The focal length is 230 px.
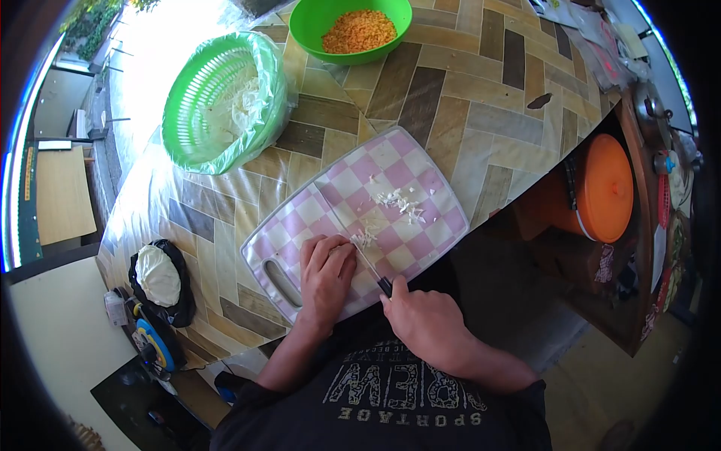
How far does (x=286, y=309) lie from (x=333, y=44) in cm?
47.9

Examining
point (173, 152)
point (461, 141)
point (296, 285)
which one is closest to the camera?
point (173, 152)

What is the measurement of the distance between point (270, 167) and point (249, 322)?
0.316m

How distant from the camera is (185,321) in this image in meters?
0.416

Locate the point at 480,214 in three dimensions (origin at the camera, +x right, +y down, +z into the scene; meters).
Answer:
(0.203, -0.007, 0.348)

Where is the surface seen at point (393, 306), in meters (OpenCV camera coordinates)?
(0.046, 0.114, 0.285)

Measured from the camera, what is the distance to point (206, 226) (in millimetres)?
397

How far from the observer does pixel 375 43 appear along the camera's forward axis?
302 millimetres

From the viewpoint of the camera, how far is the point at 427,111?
337mm

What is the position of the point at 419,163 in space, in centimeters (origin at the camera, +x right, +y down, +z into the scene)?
(9.2, -8.5, 33.5)

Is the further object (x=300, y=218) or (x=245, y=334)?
(x=245, y=334)

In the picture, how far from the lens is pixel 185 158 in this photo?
0.268 meters

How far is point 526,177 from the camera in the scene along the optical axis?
1.088 ft

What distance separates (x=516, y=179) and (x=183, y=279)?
0.708m

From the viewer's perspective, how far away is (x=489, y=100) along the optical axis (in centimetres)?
32.2

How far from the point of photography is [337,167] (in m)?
0.348

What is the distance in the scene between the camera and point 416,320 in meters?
0.253

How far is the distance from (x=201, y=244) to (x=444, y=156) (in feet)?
1.626

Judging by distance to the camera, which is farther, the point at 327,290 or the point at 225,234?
the point at 225,234

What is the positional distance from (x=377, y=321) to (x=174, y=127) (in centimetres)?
48.1

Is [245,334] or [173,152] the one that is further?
[245,334]

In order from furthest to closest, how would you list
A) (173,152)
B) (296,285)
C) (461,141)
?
(296,285) → (461,141) → (173,152)

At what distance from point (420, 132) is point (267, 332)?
0.471 m
